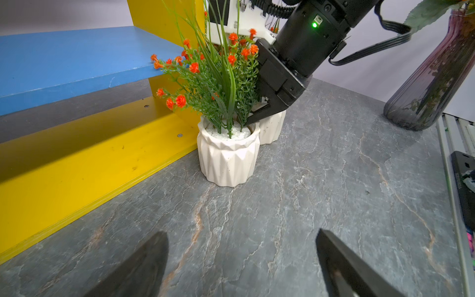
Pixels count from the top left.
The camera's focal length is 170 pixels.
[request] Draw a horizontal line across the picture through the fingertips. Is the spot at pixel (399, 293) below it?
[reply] Yes
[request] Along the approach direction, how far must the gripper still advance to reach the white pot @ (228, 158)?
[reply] 0.118 m
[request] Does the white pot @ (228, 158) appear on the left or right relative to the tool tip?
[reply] Left
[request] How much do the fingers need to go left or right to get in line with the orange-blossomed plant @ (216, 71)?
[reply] 0.022 m to the left
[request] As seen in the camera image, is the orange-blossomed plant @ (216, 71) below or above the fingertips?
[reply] Above
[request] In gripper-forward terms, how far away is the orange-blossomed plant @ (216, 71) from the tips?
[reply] 0.117 m
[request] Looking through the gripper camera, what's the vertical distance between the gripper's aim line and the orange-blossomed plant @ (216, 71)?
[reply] 0.075 m up
